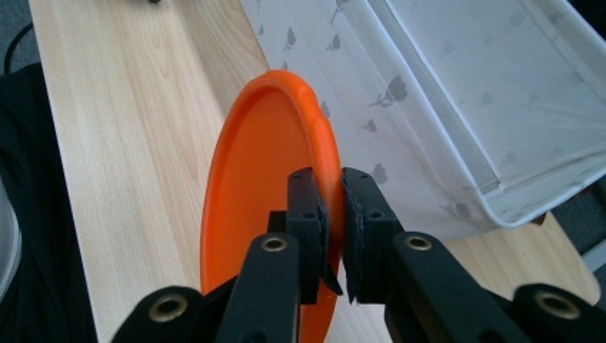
Query: Depth of the point at column 359, row 226 from the viewer (mm)?
Result: 79 mm
Query: Report the depth value at the point near column 399, row 135. In mm, please.
Result: 238 mm
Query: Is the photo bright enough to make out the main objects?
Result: Yes, the lighting is bright enough to see the main objects clearly.
Query: depth of the point at column 143, row 202
In mm, please.
Result: 325 mm
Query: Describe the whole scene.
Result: A black two-fingered gripper is holding an orange, round-edged object by its rim above a light wood-grain surface. Next to it is a pale container with a grey leaf or flower pattern. Dark fabric and part of a whitish object are visible at the left edge.
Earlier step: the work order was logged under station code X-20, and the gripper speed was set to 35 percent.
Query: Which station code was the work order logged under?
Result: The work order was logged under station code X-20.
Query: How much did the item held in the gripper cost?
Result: Can't tell from the photo.
